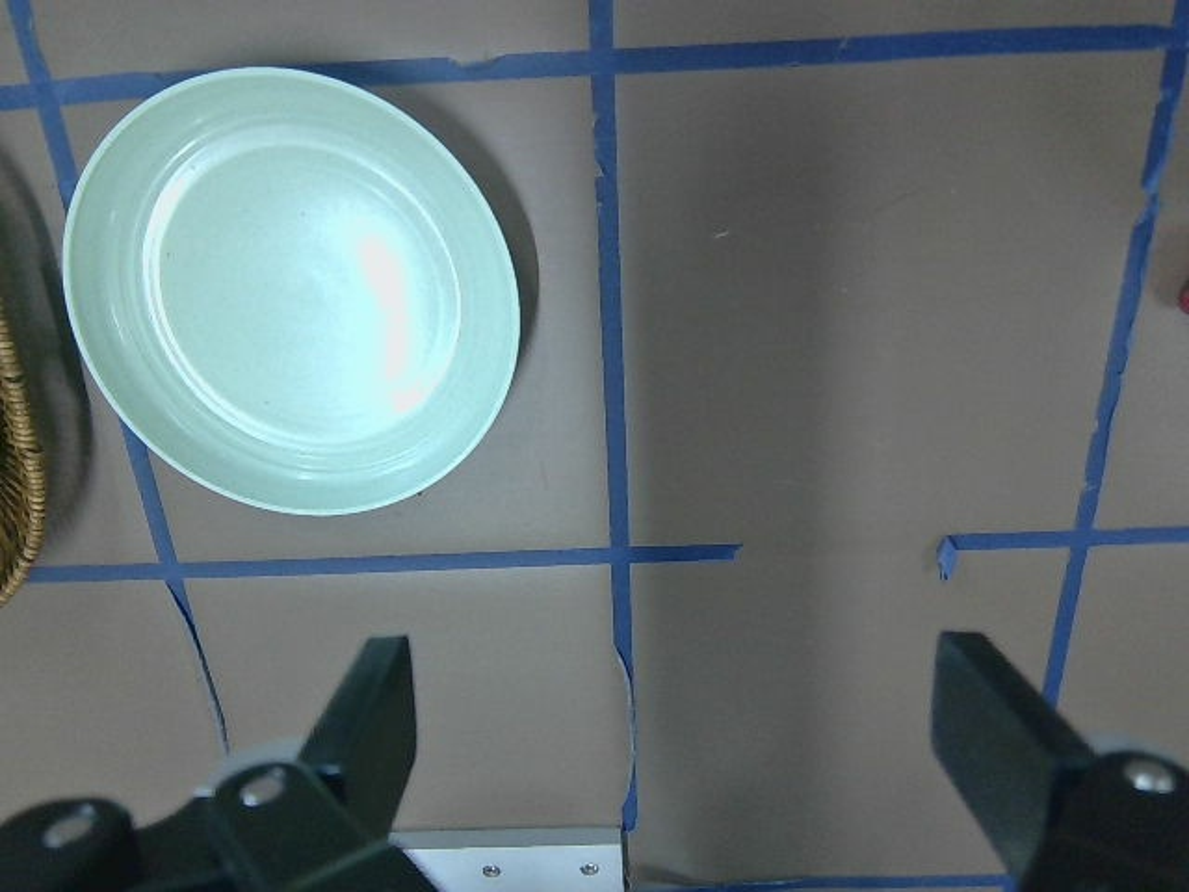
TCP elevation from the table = 262 mm
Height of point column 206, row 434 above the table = 16 mm
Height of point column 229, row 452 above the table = 17 mm
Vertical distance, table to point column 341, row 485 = 19 mm
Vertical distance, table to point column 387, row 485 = 21 mm
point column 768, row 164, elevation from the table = 0 mm
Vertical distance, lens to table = 393 mm
